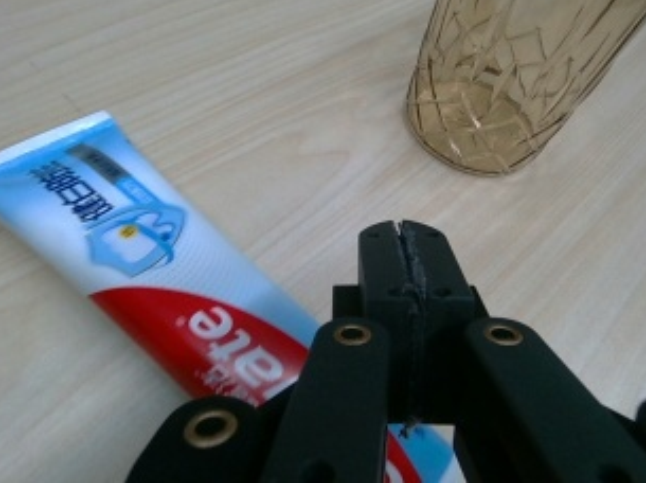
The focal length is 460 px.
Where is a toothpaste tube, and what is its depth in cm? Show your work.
Location: (68, 187)
Edges: (98, 302), (186, 201)
Apparent size = sqrt((186 - 98)^2 + (302 - 201)^2) = 134 px
Actual size ≈ 4.2 cm
Depth = focal length * actual size / apparent size = 460 * 4.2 / 134 = 14.4 cm
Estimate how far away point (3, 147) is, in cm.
18.0
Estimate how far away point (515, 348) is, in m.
0.067
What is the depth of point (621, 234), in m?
0.213
